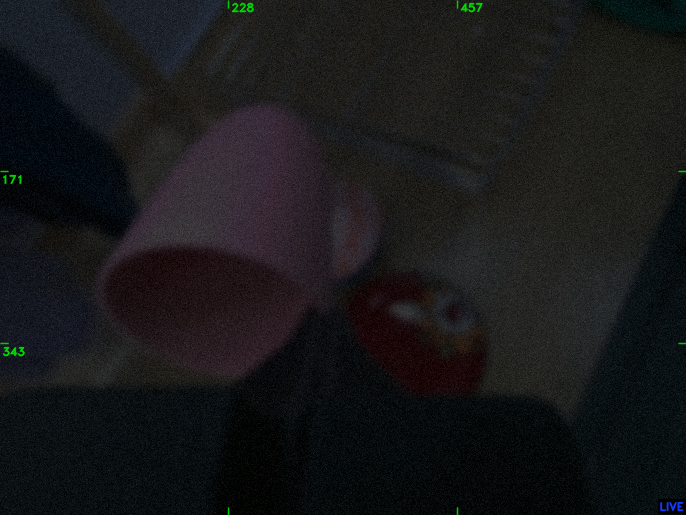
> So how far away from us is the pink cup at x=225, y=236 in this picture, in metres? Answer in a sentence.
The estimated depth of the pink cup at x=225, y=236 from the camera is 0.116 m.
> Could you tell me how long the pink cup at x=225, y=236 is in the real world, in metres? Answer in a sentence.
Based on the photo, the length of the pink cup at x=225, y=236 is estimated at 0.104 m.
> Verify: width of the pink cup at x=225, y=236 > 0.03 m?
yes
